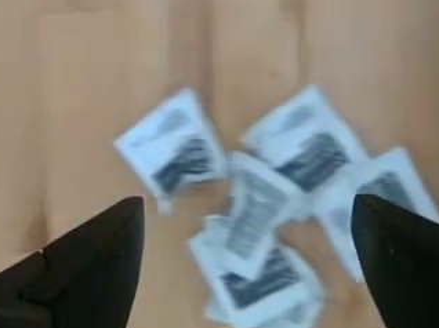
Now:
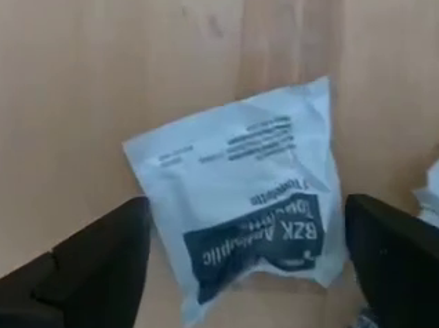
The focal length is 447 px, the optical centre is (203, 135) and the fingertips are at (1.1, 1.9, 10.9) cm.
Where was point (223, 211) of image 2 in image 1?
[164, 158]
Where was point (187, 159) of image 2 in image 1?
[142, 142]
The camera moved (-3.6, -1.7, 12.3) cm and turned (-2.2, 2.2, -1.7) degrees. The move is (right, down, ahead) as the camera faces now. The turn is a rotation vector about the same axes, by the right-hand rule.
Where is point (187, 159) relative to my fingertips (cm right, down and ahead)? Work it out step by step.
Same point in image 1: (142, 142)
Lens distortion: small
Corrected for the turn = (142, 142) rotated by (2.2, -2.2, 1.7) degrees = (124, 123)
Shift in x = 124 - 187 = -63 px
Pixels from centre = 124 - 203 = -79 px
Depth = (focal length * move right - pixels from centre * move ahead) / shift = (447 * (-3.6) - (-79) * 12.3) / (-63) = (-1609.2 - (-971.7)) / (-63) = -637.5 / (-63) = 10.1 cm
Right of the camera = (x - centre x) * depth / focal length = (187 - 203) * 10.1 / 447 = -0.4 cm
Down from the camera = (y - centre y) * depth / focal length = (159 - 135) * 10.1 / 447 = 0.5 cm
From the fingertips = (right, down, depth) - fingertips = (-0.4, 0.5, 10.1) - (1.1, 1.9, 10.9) = (-1.5, -1.4, -0.8) cm
Between the fingers? maybe
